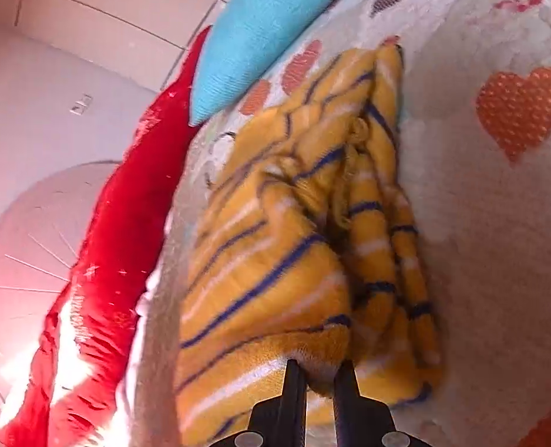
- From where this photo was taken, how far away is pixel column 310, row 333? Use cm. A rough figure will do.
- Somewhere near 13 centimeters.
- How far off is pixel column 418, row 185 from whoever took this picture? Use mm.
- Approximately 177 millimeters.
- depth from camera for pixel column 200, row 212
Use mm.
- 598 millimeters, roughly.
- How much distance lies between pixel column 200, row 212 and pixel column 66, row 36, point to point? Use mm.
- Around 2354 millimeters, point to point.
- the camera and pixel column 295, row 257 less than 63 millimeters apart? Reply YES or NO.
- NO
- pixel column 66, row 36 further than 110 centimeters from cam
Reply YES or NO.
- YES
